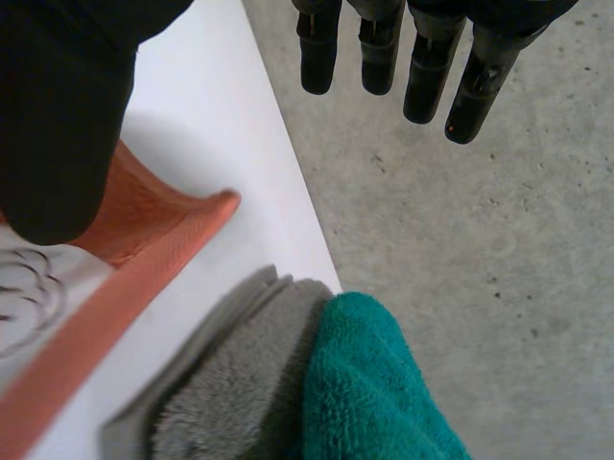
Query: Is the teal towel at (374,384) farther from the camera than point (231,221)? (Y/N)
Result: N.
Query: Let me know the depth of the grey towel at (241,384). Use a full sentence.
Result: The grey towel at (241,384) is at a depth of 15.4 cm.
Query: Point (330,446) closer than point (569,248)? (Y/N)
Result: Y.
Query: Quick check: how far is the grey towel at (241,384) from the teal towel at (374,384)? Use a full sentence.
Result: distance from the grey towel at (241,384) to the teal towel at (374,384) is roughly 5.4 cm
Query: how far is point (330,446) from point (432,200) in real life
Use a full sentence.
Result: In the real scene, point (432,200) and point (330,446) are separated by 44.5 cm, point to point.
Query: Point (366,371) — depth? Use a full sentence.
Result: The image puts point (366,371) at a depth of 16.2 cm.
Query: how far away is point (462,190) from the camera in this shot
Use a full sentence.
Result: Point (462,190) has a depth from the camera of 50.0 cm.
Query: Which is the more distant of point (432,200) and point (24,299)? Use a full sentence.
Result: Checking point (432,200) against point (24,299), the farther from the camera turns out to be point (432,200).
